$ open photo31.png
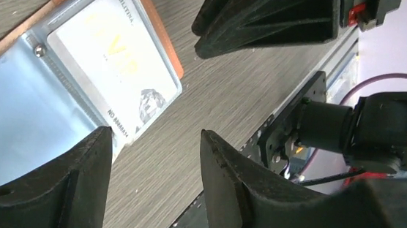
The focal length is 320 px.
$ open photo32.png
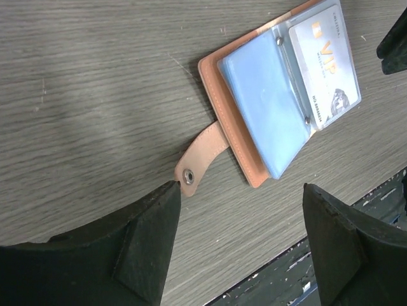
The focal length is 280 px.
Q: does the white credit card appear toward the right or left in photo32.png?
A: right
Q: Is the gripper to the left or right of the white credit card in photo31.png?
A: right
